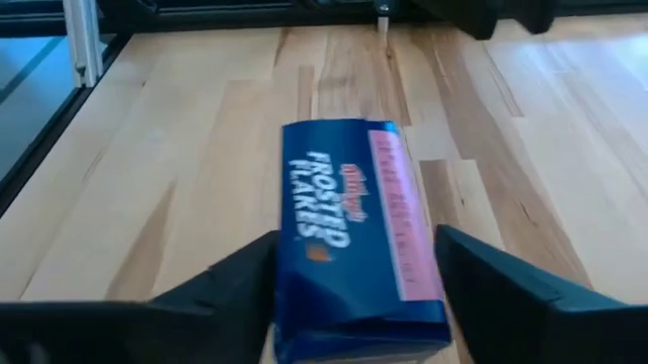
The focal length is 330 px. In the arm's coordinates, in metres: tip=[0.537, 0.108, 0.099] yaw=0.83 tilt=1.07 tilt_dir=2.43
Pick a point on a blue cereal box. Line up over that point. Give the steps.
Blue cereal box: at (360, 312)
Spot straight below the gripper: (362, 237)
Error right in the image ≈ -0.003 m
Error up in the image ≈ -0.032 m
Image right, in the arm's axes = (cos(yaw), sin(yaw)) = (cos(0.83), sin(0.83)) = (0.675, 0.738)
Image up, in the arm's axes = (-sin(yaw), cos(yaw)) = (-0.738, 0.675)
Move = error right * image right + error up * image up = -0.003 * (0.675, 0.738) + (-0.032) * (-0.738, 0.675) = (0.022, -0.024) m
Target = tip + move = (0.537, 0.108) + (0.022, -0.024) = (0.559, 0.084) m
Distance to move = sqrt(0.022^2 + (-0.024)^2) = 0.033 m
Already lined up (within 0.02 m)? 0.033 >= 0.02, so no
